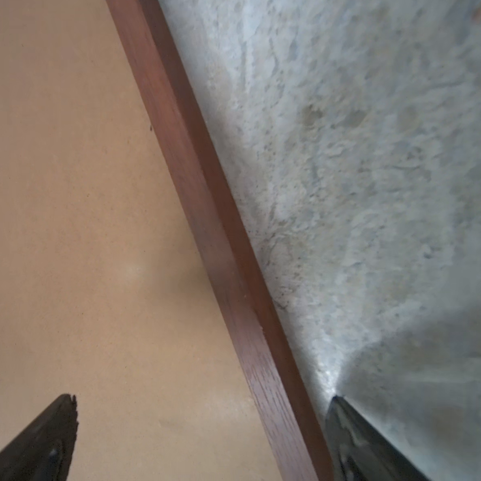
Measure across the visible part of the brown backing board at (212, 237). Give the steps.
Actual size ≈ 2.1 cm
Edges: (196, 244), (243, 227)
Size in pixels = √((243 - 196)² + (244 - 227)²) = 50 px
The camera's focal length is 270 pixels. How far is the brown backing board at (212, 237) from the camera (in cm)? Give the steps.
Distance = focal length · actual size / size in pixels = 270 · 2.1 / 50 = 11.3 cm
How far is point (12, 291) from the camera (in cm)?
21.9
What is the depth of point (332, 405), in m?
0.085
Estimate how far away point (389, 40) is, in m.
0.078
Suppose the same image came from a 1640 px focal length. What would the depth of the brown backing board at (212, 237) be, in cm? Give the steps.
Distance = focal length · actual size / size in pixels = 1640 · 2.1 / 50 = 68.9 cm
